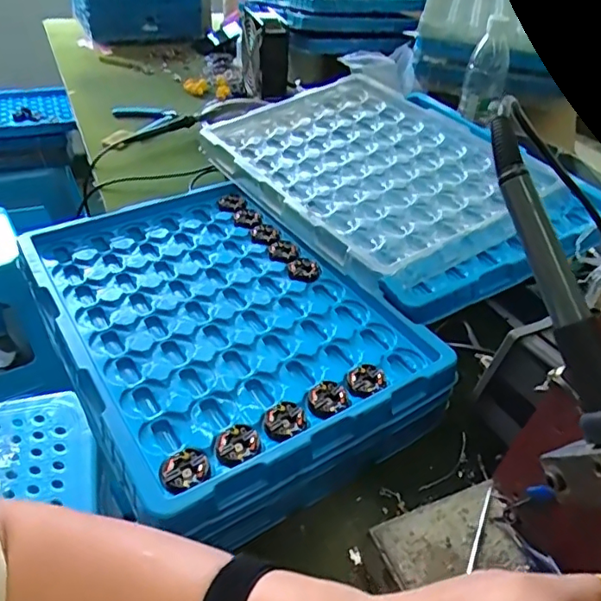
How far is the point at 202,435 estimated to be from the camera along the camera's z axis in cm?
39.4

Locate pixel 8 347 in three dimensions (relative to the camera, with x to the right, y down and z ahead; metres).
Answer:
(-0.888, 0.143, 1.658)

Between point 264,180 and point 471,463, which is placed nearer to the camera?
point 471,463

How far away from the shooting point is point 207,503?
13.78 inches

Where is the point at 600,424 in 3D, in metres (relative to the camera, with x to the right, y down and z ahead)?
(0.110, 0.045, 0.199)

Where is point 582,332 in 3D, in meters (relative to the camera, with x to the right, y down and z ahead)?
(0.107, 0.012, 0.207)

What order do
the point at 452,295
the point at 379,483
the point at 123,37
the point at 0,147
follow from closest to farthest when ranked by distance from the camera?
1. the point at 379,483
2. the point at 452,295
3. the point at 123,37
4. the point at 0,147

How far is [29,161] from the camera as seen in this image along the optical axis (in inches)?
58.72

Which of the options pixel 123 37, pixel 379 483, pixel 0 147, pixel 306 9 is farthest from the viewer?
pixel 0 147

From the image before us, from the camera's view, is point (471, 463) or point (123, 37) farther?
point (123, 37)

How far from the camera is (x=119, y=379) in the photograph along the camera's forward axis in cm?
44.4

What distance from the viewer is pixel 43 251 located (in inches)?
22.51

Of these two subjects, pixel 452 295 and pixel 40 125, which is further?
pixel 40 125

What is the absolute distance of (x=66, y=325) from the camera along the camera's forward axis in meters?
0.458

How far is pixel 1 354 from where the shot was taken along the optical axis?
163.1 centimetres

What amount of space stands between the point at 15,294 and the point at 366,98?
85.8 centimetres

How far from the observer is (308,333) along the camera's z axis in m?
0.491

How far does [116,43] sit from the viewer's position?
124.2 centimetres

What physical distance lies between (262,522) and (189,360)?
5.60 inches

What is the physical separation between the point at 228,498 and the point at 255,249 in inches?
11.45

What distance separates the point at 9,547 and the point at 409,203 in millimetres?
476

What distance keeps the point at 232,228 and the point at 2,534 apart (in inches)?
15.51

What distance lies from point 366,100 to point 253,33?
355 millimetres
